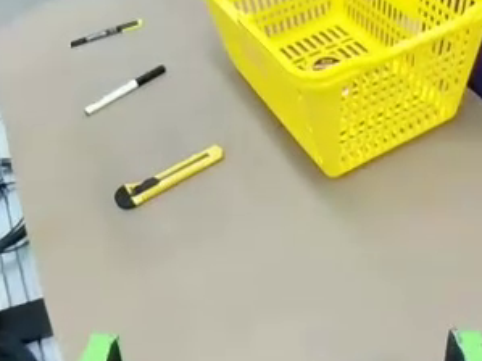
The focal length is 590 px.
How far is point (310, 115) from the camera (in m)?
0.587
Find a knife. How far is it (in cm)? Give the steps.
Location: (168, 176)
Endpoints: (116, 203), (223, 149)
Size in the image = √((223 − 116)² + (203 − 149)²) = 120 px
Actual size ≈ 14.8 cm
Depth = focal length × actual size ÷ size in the image = 590 × 14.8 ÷ 120 = 72.8 cm
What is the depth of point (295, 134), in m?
0.696
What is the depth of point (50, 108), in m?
0.852
